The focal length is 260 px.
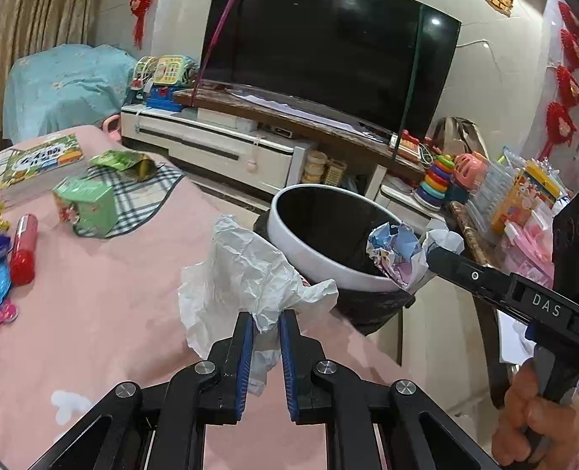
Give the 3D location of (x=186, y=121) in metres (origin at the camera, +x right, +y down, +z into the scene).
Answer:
(-0.512, -0.596, 1.181)

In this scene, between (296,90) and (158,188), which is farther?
(296,90)

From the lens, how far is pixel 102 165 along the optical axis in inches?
12.14

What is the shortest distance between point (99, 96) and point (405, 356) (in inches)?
77.41

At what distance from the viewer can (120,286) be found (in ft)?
0.649

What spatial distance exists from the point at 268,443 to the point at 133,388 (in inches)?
4.91

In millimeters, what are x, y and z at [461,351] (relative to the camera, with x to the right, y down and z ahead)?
(451, 284, 515)

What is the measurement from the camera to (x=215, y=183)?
1317mm

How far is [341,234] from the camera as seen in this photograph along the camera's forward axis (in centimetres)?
42.3

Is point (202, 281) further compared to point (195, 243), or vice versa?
point (195, 243)

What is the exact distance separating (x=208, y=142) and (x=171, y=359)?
121.6 centimetres

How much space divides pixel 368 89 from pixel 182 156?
3.289 feet

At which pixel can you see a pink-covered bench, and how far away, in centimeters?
[115,287], 19.5 centimeters

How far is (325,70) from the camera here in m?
1.044

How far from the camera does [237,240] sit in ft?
0.408

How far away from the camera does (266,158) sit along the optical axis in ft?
3.790

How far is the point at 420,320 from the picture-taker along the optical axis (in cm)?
77.3

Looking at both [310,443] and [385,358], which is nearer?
[310,443]

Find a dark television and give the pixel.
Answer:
(318,55)
